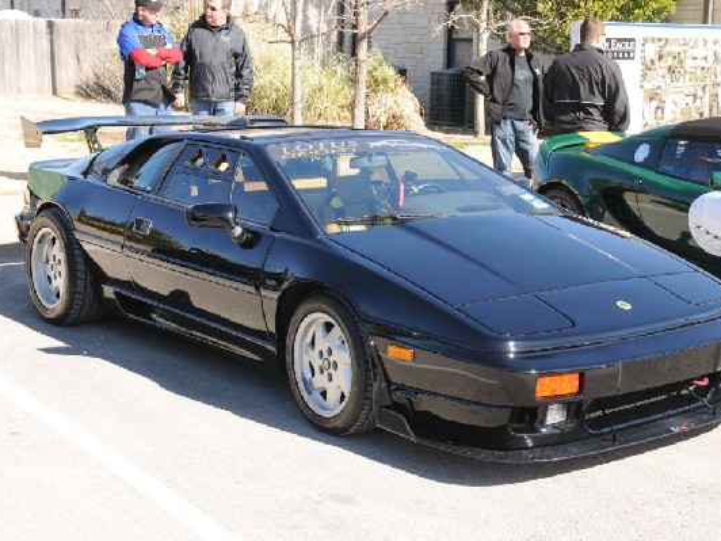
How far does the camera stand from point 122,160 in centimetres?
729

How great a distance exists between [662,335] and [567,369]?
513 mm

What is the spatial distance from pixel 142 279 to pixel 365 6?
8321mm

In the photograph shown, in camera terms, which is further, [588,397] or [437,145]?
[437,145]

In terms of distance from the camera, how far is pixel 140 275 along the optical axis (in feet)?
22.2

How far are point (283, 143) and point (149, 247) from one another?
0.94 m

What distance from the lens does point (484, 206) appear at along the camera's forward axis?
245 inches

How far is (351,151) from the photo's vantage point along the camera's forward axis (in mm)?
6318

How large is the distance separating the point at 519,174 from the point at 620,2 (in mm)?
5010

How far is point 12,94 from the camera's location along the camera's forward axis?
27.6 metres

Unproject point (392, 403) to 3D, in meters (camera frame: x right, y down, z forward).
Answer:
(0.13, 0.54, 5.11)

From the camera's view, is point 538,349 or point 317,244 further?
point 317,244

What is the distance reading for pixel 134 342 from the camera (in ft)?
23.8

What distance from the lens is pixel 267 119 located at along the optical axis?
7950mm

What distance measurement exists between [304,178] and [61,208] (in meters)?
2.12

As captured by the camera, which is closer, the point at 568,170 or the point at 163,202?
the point at 163,202

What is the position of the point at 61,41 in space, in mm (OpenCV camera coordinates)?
(-6486, -4971, 27562)

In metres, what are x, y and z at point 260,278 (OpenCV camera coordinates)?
(-0.46, 0.04, 5.82)

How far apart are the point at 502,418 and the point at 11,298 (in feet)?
15.3

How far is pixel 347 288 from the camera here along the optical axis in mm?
5294

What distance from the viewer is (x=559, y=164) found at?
929 centimetres

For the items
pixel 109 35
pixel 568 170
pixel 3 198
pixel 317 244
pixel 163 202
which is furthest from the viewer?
pixel 109 35

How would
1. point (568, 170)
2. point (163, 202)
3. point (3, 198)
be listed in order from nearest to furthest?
point (163, 202), point (568, 170), point (3, 198)
